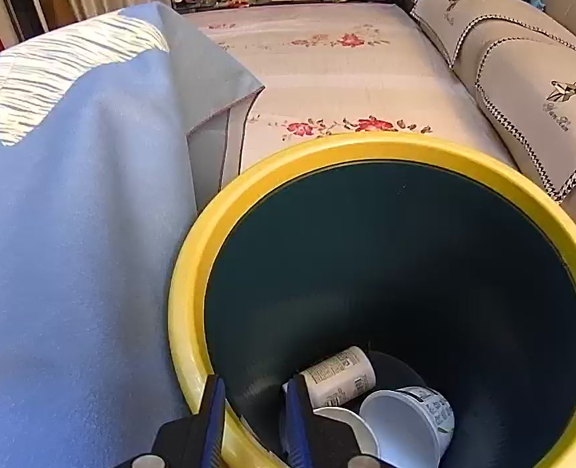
Of the two, pixel 158,242 and pixel 468,264, which one is farther back? Format: JSON
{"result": "pixel 468,264"}
Depth comparison between pixel 80,295 and pixel 186,116: which is farther? Format: JSON
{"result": "pixel 186,116"}
Find the distance between pixel 551,62 and the camera. [cm] Format: JSON
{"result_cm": 85.3}
